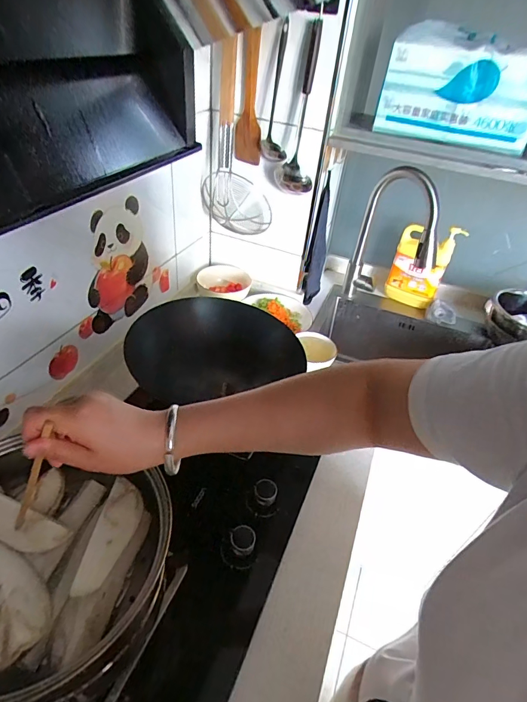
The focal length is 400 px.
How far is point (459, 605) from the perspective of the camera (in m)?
0.241

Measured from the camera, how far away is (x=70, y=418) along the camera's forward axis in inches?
12.81

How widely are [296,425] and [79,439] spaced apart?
191 mm

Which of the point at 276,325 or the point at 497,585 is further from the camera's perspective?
the point at 276,325

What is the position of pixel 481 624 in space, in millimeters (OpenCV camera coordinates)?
(122, 153, 221)

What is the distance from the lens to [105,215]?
768 millimetres

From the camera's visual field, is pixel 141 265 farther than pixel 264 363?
Yes

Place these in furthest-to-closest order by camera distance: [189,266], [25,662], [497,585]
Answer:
[189,266], [25,662], [497,585]

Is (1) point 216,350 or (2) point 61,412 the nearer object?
(2) point 61,412

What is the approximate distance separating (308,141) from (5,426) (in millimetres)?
901

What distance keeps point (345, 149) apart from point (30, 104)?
0.700 metres

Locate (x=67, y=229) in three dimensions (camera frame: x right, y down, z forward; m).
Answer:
(-0.346, -0.214, 0.698)

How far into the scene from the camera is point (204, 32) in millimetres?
862

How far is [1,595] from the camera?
15.52 inches

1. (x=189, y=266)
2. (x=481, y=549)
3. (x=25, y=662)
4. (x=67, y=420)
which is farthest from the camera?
(x=189, y=266)

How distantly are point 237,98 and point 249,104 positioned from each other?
0.099 feet

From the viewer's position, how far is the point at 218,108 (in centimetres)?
97.7

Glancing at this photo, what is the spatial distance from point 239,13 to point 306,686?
3.926ft

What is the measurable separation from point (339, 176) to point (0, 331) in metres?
0.907

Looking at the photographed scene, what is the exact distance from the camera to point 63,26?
1.133 metres

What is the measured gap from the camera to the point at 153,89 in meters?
0.735

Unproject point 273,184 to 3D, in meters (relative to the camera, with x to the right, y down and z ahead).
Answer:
(0.026, -0.436, 1.037)

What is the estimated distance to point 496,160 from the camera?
875mm
